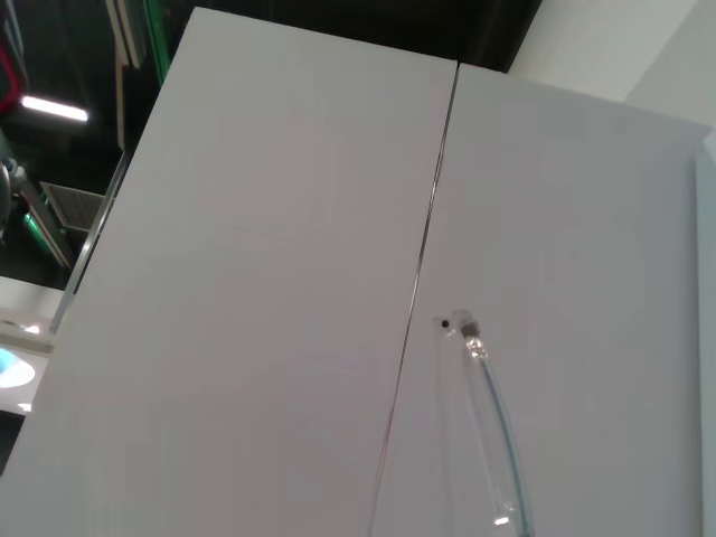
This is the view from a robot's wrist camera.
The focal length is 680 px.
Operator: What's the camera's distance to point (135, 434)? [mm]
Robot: Around 758 millimeters
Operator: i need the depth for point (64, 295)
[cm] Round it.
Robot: Around 405 centimeters
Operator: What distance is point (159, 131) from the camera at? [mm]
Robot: Around 892 millimeters
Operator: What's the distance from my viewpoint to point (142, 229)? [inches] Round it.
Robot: Around 33 inches
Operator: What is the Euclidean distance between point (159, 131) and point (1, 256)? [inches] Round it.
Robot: Around 149 inches
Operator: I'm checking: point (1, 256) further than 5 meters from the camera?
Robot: No
